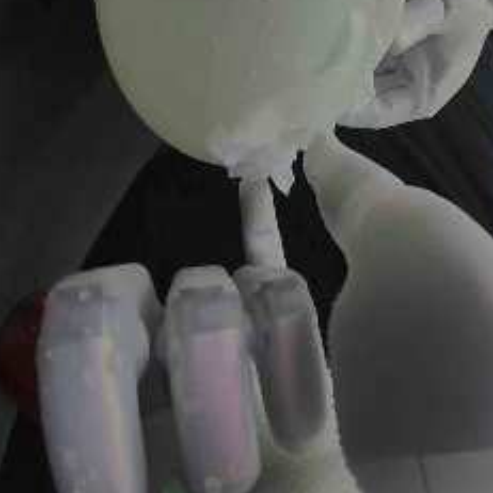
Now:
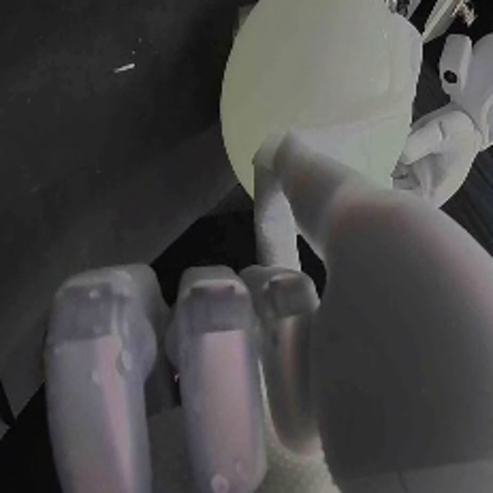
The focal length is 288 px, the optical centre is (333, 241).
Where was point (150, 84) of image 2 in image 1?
out of view
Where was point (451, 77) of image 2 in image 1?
out of view
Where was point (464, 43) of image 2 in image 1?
out of view
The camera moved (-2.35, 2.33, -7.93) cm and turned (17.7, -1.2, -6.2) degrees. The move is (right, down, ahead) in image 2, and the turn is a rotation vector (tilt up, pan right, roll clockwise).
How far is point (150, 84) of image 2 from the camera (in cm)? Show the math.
Match in image 1: out of view, so can't triangulate
Depth ≈ 16.1 cm
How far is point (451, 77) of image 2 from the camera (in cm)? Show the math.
Match in image 1: out of view, so can't triangulate
Depth ≈ 28.7 cm
